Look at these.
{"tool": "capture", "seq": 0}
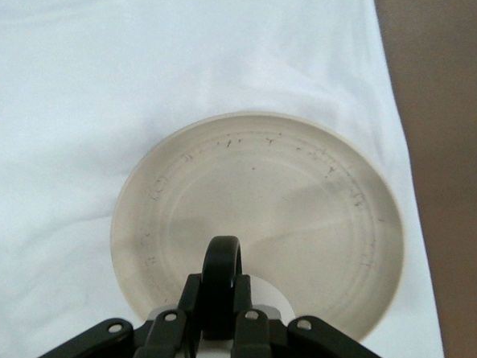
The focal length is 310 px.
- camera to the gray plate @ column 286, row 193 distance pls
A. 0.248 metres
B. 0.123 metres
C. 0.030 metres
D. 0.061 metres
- A.
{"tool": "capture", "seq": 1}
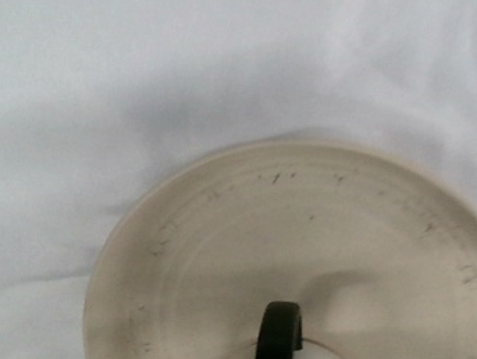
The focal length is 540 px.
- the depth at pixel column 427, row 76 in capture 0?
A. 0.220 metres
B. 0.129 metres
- A.
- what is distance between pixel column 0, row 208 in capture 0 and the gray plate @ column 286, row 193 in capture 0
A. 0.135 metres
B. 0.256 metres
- B.
